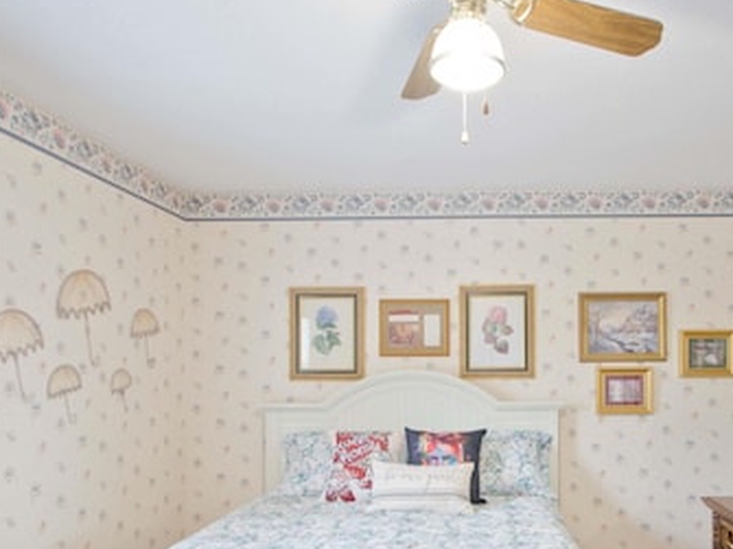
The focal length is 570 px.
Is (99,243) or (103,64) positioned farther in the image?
(99,243)

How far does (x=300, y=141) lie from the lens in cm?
278

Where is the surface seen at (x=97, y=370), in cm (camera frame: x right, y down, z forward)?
(-120, 47, 290)

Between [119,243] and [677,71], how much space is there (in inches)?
103

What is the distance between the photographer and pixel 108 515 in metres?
2.84

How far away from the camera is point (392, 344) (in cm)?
337

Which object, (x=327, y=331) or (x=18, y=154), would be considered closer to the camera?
(x=18, y=154)

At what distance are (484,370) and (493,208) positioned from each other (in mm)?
955

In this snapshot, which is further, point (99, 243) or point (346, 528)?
point (99, 243)

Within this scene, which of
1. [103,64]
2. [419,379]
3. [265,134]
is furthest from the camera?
[419,379]

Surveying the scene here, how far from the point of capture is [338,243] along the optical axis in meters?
3.53

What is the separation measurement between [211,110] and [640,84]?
1653mm

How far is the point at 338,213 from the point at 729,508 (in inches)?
104

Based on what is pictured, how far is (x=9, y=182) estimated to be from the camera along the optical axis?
8.23 ft

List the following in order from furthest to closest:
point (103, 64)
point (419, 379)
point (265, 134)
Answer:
point (419, 379)
point (265, 134)
point (103, 64)

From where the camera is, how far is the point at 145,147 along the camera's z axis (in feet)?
9.87

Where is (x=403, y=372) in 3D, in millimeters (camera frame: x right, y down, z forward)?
(231, 579, 3270)

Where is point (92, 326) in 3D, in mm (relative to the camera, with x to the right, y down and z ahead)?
(-1209, 267, 2896)

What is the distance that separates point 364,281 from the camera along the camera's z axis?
347 centimetres

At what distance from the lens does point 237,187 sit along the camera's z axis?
3.55m

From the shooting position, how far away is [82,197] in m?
2.90

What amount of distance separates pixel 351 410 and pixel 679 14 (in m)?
2.51

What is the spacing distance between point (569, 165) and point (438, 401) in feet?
4.85
